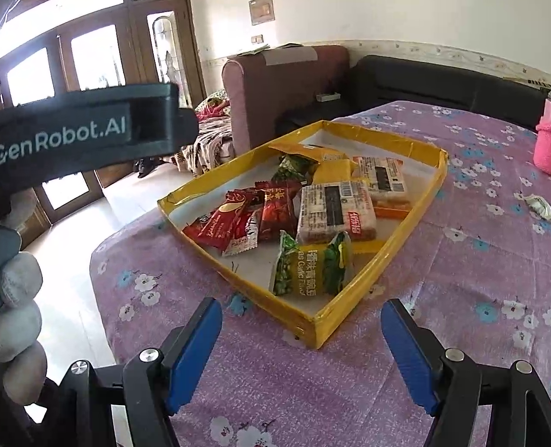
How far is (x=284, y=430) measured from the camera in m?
0.122

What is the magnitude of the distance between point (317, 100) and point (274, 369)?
67.85 inches

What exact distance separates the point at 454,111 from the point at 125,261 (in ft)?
2.715

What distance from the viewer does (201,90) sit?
10.118 feet

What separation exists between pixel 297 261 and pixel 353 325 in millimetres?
63

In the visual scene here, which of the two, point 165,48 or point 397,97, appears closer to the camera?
point 397,97

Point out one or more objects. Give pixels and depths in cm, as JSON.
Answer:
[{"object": "green pea pack", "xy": [311, 266], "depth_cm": 19.2}, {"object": "shallow yellow tray", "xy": [413, 215], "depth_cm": 21.4}]

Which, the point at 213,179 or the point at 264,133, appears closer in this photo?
the point at 213,179

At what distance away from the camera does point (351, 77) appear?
1.583 m

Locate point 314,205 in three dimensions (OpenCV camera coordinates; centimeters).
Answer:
(3.7, -1.7, 25.3)

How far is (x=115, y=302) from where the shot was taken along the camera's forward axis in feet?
0.727

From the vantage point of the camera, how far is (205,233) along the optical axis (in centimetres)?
26.0

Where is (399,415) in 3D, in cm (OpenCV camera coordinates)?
(7.3, 11.8, 11.8)

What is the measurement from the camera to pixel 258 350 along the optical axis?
0.562 feet

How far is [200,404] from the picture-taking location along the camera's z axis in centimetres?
13.9

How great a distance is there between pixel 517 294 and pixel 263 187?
28.8 cm

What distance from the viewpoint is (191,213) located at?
317 millimetres

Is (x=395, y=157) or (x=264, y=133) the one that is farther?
(x=264, y=133)
